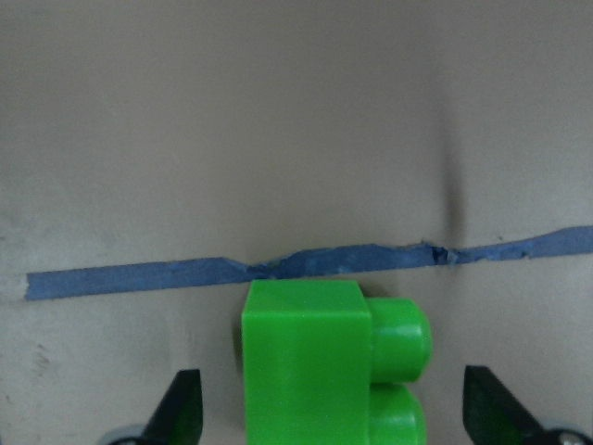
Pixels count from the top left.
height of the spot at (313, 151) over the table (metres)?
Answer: Around 0.000 m.
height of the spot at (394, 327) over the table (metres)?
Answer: Around 0.023 m.
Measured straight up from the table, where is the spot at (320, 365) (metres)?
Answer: Around 0.031 m.
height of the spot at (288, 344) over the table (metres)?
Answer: Around 0.031 m.
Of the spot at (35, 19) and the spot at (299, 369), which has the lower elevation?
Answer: The spot at (35, 19).
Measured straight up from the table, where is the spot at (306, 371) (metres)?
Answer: Around 0.031 m.
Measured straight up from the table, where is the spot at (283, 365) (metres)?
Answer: Around 0.031 m.
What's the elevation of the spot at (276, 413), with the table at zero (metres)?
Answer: Around 0.031 m.
